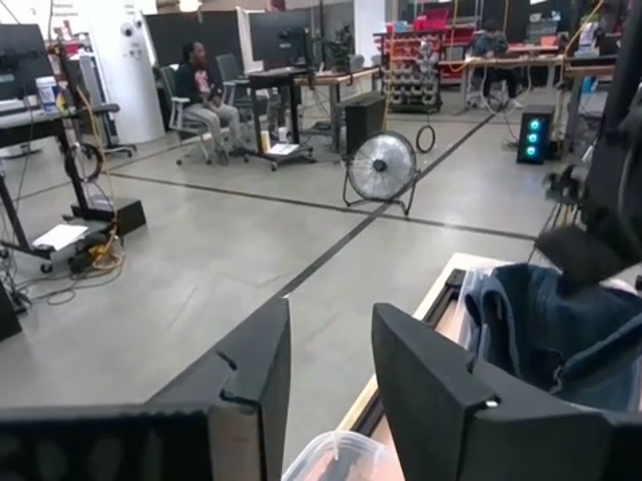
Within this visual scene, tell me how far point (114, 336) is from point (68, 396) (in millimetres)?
412

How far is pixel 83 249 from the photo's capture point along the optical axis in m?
2.944

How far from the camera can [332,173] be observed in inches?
170.42

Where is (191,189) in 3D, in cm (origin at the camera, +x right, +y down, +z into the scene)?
(-126.4, -50.2, 416.9)

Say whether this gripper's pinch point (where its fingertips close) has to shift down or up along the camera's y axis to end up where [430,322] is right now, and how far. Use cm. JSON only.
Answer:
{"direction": "down", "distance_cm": 11.1}

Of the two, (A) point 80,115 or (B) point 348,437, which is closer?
(B) point 348,437

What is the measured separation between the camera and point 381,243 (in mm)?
2926

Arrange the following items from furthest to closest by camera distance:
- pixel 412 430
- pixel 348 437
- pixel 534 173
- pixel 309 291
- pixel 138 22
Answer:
pixel 138 22, pixel 534 173, pixel 309 291, pixel 348 437, pixel 412 430

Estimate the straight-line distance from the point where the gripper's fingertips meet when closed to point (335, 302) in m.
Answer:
2.234

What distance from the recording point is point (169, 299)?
2444 mm

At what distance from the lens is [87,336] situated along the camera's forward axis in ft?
7.092

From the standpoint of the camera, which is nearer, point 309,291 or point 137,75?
point 309,291

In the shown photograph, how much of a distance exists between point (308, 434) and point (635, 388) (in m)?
1.320

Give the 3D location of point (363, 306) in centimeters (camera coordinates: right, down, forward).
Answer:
(21.6, 34.7, 228.0)

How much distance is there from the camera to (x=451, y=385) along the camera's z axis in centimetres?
6.7

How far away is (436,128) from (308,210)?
9.260ft

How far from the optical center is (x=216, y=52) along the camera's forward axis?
4.932m

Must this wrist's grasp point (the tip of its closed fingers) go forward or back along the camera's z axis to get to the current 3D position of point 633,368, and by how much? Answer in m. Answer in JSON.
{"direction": "forward", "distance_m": 0.320}

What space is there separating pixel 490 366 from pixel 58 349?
8.109 ft

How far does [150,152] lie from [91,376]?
4262 mm

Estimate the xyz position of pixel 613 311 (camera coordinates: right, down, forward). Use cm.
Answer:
(31.2, 7.7, 47.7)

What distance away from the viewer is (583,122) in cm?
419.5

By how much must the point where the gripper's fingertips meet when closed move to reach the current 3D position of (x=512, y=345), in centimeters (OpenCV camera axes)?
(20.5, 9.5, 37.2)

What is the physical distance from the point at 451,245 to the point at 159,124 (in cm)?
486.9

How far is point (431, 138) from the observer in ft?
16.690

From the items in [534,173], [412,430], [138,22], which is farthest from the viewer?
[138,22]

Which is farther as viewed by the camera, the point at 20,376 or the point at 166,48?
the point at 166,48
